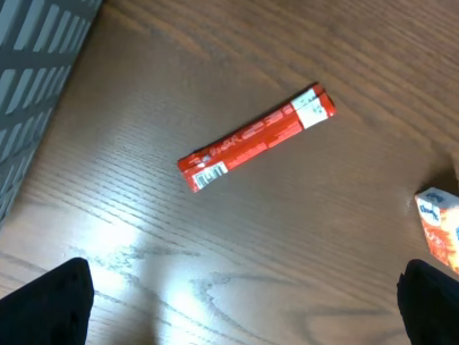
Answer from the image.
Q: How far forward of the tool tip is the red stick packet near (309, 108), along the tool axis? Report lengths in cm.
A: 26.4 centimetres or so.
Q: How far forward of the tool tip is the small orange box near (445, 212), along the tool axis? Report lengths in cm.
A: 20.9 centimetres or so.
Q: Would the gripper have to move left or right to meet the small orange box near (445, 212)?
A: Right.
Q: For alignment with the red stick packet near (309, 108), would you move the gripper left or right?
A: Right, judging by the image.
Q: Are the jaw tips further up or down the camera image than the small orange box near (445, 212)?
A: The jaw tips are further down in the camera image.
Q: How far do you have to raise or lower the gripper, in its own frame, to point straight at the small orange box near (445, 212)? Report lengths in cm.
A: It's 13.1 centimetres down.
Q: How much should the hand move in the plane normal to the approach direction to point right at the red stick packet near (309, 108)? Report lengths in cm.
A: Move 6.4 centimetres right and 4.8 centimetres down.
